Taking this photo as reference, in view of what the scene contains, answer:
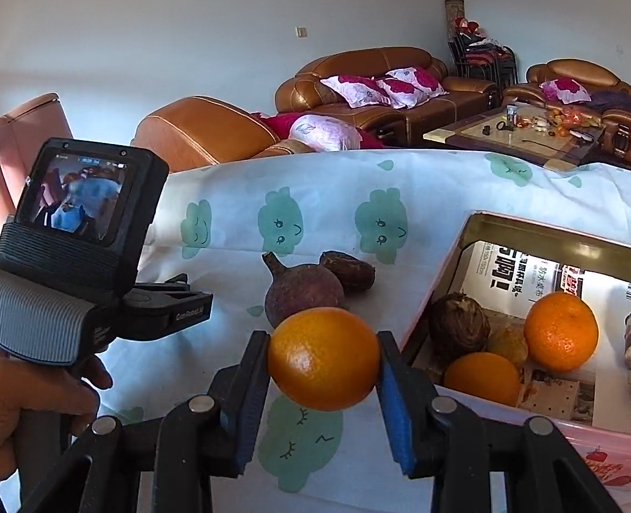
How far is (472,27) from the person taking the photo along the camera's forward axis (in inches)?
118.81

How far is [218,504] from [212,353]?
106 mm

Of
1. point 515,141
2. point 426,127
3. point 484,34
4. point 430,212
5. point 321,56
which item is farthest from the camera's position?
point 484,34

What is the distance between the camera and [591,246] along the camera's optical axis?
0.17 m

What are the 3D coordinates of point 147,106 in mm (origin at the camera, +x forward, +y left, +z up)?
(1877, 1135, 1005)

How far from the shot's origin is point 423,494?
118 mm

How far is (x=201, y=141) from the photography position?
107.4 centimetres

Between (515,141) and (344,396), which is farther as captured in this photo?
(515,141)

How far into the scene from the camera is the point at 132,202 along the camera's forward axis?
0.470 ft

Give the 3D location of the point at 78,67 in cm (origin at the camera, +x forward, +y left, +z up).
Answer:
(145.1, 150.5, 119.3)

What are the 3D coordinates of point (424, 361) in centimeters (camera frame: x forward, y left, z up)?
(17.6, -6.2, -5.9)

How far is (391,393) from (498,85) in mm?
4052

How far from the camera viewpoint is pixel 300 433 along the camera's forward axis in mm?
157

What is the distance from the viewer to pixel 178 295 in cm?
20.8

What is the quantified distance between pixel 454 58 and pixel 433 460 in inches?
172.60

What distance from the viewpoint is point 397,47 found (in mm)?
2790

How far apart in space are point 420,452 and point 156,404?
0.18 m

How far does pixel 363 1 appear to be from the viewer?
2558 millimetres

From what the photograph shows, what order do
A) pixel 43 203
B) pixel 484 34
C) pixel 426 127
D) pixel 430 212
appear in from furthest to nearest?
1. pixel 484 34
2. pixel 426 127
3. pixel 430 212
4. pixel 43 203

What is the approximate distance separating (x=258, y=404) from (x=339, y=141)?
1279 millimetres

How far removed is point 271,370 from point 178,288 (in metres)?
0.15

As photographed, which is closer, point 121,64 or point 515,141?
point 515,141

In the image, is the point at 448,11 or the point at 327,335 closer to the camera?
the point at 327,335
